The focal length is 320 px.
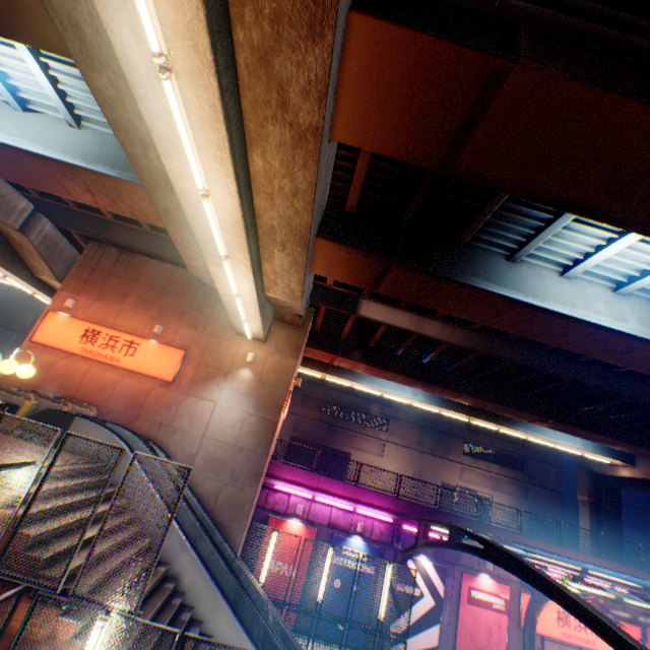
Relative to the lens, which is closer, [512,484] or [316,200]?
[316,200]

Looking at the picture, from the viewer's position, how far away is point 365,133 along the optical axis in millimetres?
6207

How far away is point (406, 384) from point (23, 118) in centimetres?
2144

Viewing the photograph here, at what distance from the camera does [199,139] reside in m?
5.52

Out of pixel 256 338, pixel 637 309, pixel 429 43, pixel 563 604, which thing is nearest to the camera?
pixel 429 43

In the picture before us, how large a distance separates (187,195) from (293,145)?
106 inches

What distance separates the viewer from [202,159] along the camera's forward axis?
5.94 metres

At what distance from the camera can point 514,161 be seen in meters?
5.93

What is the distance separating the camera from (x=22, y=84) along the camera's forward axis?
367 inches

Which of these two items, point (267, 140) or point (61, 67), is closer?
point (267, 140)

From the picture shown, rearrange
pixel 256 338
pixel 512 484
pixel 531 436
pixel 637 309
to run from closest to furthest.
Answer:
1. pixel 637 309
2. pixel 256 338
3. pixel 531 436
4. pixel 512 484

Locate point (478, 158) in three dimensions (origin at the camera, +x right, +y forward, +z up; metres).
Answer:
(2.87, 6.06, 3.10)

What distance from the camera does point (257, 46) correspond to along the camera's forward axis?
4.54 metres

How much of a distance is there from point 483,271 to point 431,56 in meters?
6.52

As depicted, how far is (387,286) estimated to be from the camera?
1107 centimetres

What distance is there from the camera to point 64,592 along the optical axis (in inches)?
219

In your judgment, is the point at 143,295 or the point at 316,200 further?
the point at 143,295

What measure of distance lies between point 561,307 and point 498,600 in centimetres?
1692

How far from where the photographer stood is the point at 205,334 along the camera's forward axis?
52.6ft

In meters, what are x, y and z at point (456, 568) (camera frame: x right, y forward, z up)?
(7.11, 17.58, -13.16)

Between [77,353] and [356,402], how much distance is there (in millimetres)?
31128

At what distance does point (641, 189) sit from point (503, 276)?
428cm

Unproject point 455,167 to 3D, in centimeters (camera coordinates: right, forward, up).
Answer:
(254, 634, 308)
